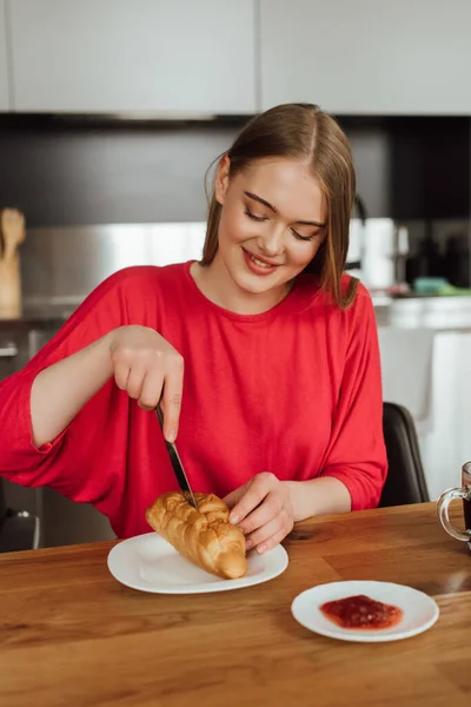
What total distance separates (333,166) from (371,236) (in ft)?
7.94

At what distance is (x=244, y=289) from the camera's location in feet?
4.76

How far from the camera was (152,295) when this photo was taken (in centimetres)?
151

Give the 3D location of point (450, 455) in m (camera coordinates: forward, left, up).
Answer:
(3.15, -0.78, -0.37)

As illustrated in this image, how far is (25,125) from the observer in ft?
10.9

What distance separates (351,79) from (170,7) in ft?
2.41

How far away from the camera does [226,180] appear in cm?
143

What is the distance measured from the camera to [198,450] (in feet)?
4.75

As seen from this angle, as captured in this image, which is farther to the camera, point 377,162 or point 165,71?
point 377,162

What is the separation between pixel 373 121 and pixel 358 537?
9.02 ft

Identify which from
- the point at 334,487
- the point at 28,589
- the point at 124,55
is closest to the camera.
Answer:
the point at 28,589

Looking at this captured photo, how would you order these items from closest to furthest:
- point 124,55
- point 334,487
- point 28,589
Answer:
1. point 28,589
2. point 334,487
3. point 124,55

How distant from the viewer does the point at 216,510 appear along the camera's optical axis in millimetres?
1049

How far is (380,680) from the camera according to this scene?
729 mm

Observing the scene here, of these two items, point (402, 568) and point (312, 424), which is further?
point (312, 424)

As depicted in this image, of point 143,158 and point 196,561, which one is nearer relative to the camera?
point 196,561

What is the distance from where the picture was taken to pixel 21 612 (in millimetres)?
879

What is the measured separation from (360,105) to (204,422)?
2.23 metres

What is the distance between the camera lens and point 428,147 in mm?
3729

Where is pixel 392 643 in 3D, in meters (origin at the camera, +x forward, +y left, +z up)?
(0.79, -0.14, -0.27)

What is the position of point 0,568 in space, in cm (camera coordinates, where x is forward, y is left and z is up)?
(100, 27, -25)

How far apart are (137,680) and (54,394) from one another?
0.52m

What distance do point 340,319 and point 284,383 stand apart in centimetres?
16
